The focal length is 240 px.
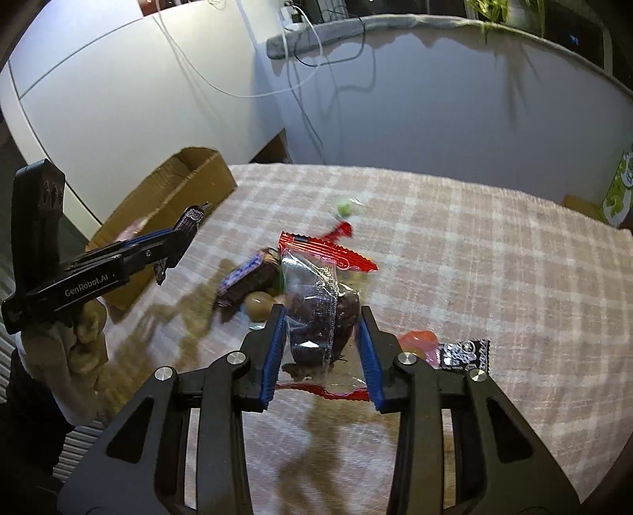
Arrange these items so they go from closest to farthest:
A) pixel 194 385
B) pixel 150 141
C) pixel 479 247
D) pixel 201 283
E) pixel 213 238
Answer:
1. pixel 194 385
2. pixel 479 247
3. pixel 201 283
4. pixel 213 238
5. pixel 150 141

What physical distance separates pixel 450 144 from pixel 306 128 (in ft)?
1.49

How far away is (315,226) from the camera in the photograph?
24.9 cm

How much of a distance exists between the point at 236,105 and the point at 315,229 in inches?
21.12

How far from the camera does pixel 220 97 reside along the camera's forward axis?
500 millimetres

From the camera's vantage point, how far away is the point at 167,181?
378mm

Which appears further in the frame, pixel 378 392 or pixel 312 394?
pixel 312 394

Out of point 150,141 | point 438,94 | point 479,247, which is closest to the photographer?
point 479,247

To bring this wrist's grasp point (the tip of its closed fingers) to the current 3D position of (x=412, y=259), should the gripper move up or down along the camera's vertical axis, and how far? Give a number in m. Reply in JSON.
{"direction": "up", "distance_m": 0.029}

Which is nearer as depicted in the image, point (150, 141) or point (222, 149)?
point (150, 141)

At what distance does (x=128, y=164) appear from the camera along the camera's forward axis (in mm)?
350

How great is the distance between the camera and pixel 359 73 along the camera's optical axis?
51.5 cm

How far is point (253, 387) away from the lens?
0.07 meters

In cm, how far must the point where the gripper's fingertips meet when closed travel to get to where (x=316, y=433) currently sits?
8.7

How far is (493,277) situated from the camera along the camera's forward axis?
6.46 inches

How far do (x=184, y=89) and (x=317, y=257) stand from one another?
55.9 cm

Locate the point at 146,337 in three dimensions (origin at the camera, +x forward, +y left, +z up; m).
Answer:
(0.210, 0.193, -0.098)

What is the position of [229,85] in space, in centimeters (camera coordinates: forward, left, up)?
(51.0, 23.7, 43.8)

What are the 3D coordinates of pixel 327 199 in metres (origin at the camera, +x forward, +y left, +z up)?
(0.269, -0.010, 0.057)

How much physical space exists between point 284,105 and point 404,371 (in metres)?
0.81

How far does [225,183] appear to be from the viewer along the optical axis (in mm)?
317

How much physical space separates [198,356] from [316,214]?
0.610ft

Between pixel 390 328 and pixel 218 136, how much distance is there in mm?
596

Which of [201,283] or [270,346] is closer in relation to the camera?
[270,346]

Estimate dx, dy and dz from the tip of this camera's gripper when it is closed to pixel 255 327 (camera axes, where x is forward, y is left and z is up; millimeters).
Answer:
(62, 54, -28)

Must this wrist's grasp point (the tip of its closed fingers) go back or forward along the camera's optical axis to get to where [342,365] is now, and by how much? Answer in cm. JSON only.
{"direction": "back", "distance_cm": 2.5}

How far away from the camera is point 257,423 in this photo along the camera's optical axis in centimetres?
14.2
